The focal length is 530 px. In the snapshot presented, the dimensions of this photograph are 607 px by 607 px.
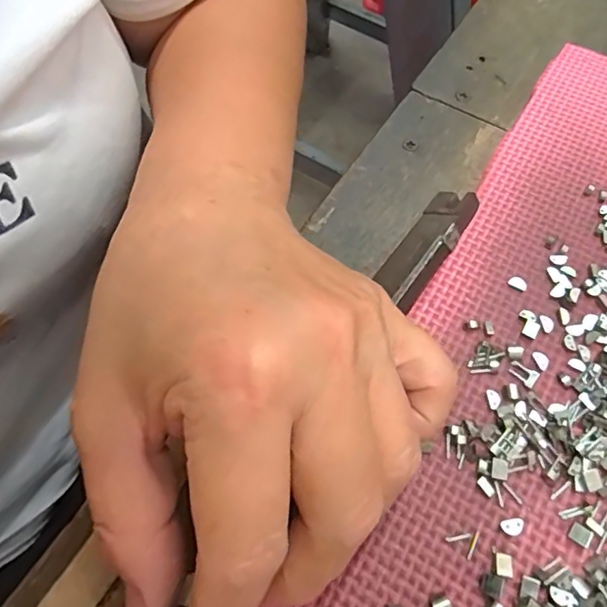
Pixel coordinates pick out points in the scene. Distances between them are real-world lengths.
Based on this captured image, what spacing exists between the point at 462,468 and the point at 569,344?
61 millimetres

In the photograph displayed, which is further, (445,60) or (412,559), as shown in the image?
(445,60)

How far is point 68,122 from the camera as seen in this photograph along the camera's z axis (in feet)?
0.644

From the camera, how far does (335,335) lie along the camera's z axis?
0.134m

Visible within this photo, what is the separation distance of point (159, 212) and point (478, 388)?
124 mm

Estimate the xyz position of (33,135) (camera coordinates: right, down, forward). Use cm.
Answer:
(-8.7, -5.7, 18.6)

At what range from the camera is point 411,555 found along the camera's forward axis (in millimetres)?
177

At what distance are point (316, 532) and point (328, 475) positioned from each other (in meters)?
0.016

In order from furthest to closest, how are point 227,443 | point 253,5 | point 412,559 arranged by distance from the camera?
point 253,5, point 412,559, point 227,443

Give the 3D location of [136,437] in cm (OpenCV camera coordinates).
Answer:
(-4.0, 3.2, 15.0)

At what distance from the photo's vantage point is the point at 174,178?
173mm

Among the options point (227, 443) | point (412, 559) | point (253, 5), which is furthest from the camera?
point (253, 5)

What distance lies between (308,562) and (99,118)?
0.552 ft

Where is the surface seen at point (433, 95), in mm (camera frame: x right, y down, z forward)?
(70, -113, 269)

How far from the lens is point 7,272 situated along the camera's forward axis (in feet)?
0.660

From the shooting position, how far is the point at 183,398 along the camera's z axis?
0.420 feet

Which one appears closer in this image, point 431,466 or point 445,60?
point 431,466

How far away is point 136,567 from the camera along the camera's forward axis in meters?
0.153

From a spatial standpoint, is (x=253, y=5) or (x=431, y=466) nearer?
(x=431, y=466)

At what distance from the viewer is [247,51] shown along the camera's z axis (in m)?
0.231

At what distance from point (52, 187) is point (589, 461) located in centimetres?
20.6

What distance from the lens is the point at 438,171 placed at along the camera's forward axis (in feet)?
0.818
